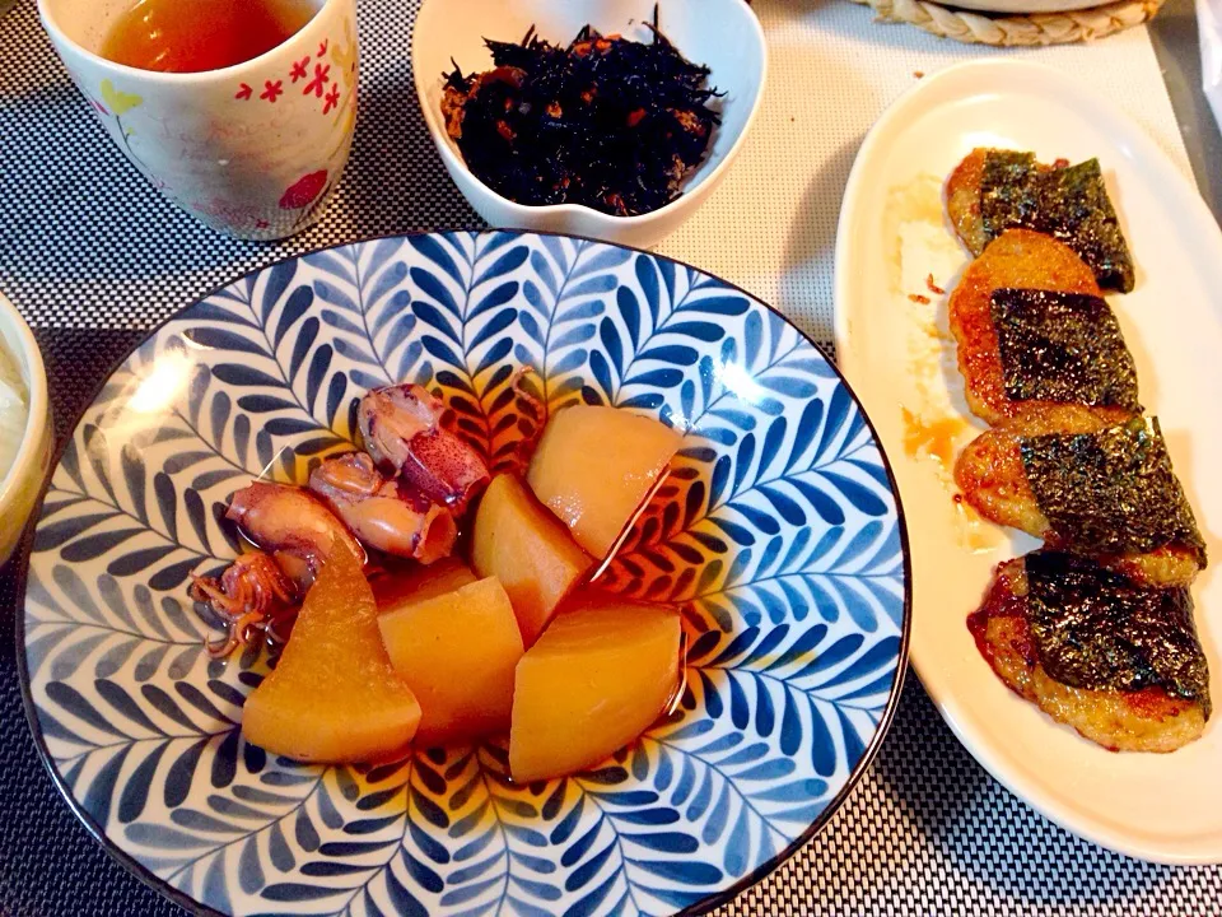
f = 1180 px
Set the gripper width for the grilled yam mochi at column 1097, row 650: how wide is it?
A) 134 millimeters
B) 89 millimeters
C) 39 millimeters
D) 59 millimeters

C) 39 millimeters

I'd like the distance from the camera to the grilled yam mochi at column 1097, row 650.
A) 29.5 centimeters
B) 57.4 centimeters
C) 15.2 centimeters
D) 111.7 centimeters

A) 29.5 centimeters

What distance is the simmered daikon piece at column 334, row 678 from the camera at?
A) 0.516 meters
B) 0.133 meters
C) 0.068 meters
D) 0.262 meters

D) 0.262 meters

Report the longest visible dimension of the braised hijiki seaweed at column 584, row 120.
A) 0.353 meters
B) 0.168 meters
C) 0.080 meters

C) 0.080 meters

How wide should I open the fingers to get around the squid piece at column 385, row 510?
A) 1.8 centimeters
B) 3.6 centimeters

A) 1.8 centimeters

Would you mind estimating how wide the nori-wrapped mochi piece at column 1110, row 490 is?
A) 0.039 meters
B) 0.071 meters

A) 0.039 meters

